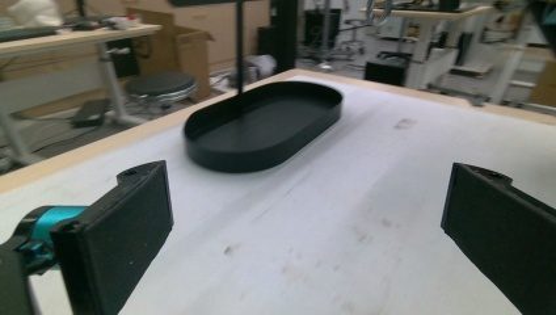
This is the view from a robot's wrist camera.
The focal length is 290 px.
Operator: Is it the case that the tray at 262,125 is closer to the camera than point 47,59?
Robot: yes
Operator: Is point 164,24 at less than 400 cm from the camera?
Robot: yes
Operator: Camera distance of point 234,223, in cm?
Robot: The depth is 26.3 cm.
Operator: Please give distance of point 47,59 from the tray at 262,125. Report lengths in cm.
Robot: I get 207.7 cm.
